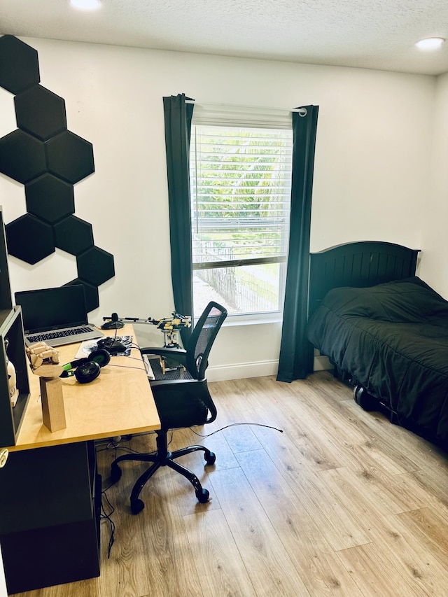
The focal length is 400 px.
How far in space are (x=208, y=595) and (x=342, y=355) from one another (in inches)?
77.7

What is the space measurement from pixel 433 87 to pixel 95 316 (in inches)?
139

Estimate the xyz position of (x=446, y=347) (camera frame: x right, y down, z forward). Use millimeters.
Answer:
(1448, 318, 2607)

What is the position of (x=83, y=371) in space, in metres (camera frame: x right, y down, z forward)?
(-0.65, 0.34, 1.86)

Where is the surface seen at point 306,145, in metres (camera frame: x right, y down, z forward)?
(0.67, -1.24, 3.26)

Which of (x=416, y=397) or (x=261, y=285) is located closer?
(x=416, y=397)

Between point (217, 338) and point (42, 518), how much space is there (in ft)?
6.87

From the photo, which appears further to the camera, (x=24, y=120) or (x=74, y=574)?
(x=24, y=120)

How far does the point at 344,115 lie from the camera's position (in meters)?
3.39

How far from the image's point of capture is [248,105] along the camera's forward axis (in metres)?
3.14

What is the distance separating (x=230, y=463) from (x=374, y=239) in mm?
2419

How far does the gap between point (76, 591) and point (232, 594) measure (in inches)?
25.3

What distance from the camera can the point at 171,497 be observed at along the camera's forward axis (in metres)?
2.18

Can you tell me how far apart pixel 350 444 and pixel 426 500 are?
22.5 inches

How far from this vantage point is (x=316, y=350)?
3797 mm

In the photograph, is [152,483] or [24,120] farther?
[24,120]

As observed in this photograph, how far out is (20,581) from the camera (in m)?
1.65

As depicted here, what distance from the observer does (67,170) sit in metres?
2.84

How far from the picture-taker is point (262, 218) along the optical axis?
11.3ft

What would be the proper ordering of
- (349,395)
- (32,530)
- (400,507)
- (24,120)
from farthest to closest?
(349,395) → (24,120) → (400,507) → (32,530)

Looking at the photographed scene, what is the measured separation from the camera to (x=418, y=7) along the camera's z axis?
2.29m

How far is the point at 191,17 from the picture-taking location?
2398 millimetres

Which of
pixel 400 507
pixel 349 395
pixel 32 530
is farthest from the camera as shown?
pixel 349 395
